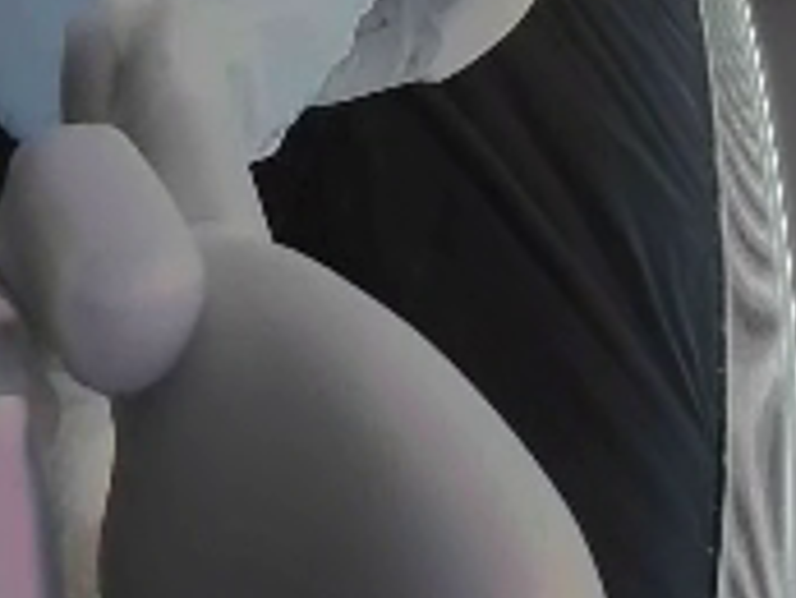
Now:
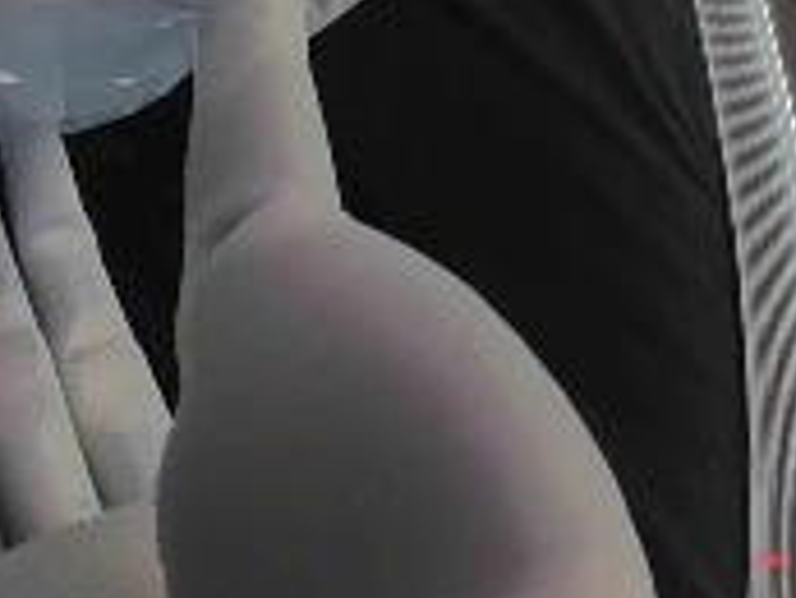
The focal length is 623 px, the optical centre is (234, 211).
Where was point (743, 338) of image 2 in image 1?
[716, 584]
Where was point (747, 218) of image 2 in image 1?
[739, 468]
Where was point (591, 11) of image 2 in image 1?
[621, 234]
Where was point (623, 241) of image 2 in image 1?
[614, 457]
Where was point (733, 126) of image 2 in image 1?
[740, 376]
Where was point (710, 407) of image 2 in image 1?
out of view
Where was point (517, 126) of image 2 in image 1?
[532, 320]
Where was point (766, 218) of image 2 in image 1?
[757, 471]
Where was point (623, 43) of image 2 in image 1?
[647, 272]
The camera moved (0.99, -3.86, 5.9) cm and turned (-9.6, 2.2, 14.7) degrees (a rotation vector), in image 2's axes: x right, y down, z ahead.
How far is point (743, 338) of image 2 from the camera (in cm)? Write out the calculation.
Same point in image 1: (716, 584)
Lens distortion: too large to triangulate
Estimated depth ≈ 118.1 cm
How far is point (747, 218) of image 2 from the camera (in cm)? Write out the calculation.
Same point in image 1: (739, 468)
Lens distortion: too large to triangulate
Estimated depth ≈ 125.8 cm
